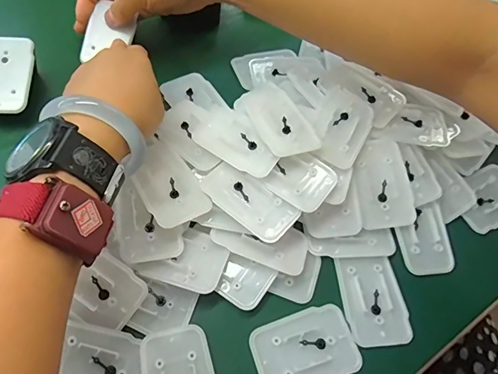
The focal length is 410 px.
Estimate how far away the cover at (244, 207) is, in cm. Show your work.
Edges: (209, 172), (288, 229)
Physical size ≈ 7.0 cm
Apparent size = √((288 - 209)² + (229 - 172)²) = 97 px
Depth = focal length × physical size / apparent size = 410 × 7.0 / 97 = 29.6 cm
